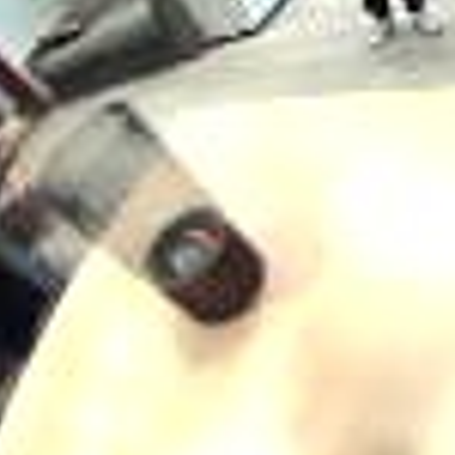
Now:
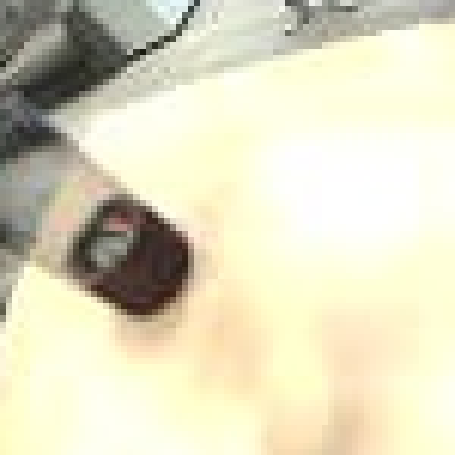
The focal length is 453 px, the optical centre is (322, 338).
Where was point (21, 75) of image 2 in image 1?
[100, 43]
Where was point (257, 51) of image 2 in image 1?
[340, 60]
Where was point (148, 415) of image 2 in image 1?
[198, 416]
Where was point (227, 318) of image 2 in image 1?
[288, 340]
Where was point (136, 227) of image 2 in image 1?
[220, 243]
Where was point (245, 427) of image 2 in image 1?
[291, 447]
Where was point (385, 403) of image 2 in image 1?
[425, 450]
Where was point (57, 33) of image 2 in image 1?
[142, 8]
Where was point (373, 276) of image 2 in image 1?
[432, 328]
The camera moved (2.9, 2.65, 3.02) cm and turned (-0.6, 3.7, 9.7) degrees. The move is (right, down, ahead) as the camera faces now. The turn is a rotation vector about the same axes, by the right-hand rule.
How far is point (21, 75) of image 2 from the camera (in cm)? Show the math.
In image 1: (100, 43)
Lens distortion: too large to triangulate
Depth: about 263.4 cm
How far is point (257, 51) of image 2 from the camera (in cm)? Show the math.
In image 1: (340, 60)
Lens distortion: too large to triangulate
Depth: about 199.1 cm
